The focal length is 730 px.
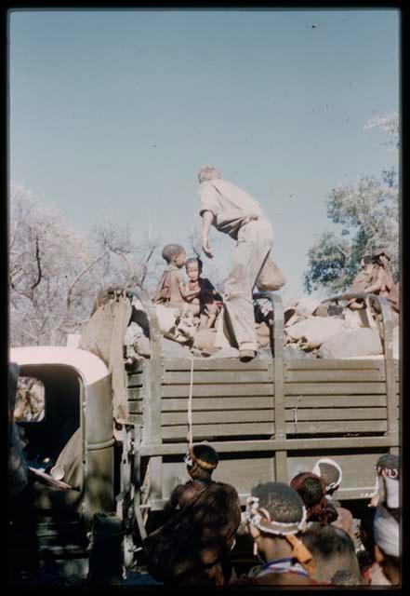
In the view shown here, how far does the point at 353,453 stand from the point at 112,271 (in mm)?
21907

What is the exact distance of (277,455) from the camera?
5.02m

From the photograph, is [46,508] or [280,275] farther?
[280,275]

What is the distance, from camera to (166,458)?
488 centimetres

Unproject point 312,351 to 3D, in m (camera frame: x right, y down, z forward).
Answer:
(0.87, 0.43, 5.88)

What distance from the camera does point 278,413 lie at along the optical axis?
16.7 ft

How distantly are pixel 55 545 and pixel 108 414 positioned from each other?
93 cm

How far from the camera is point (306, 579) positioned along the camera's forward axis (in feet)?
8.14

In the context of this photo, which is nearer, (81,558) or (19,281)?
(81,558)

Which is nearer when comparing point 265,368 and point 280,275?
point 265,368

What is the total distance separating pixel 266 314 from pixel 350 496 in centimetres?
154

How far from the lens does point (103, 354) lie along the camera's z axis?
551 centimetres

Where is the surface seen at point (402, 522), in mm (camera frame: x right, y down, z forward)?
(703, 801, 2615)

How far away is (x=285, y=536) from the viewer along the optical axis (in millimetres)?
2637

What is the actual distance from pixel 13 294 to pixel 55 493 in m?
19.9

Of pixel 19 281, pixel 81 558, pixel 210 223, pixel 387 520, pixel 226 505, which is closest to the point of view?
pixel 387 520

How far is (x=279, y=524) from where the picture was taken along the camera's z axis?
8.69 feet

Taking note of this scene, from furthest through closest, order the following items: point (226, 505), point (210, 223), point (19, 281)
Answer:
point (19, 281) > point (210, 223) > point (226, 505)

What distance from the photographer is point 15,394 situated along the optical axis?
3557mm

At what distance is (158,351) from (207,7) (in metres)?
2.74

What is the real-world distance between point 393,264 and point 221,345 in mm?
15097

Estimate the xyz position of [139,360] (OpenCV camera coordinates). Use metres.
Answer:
(-0.46, 0.45, 5.20)

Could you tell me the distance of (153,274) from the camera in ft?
86.6
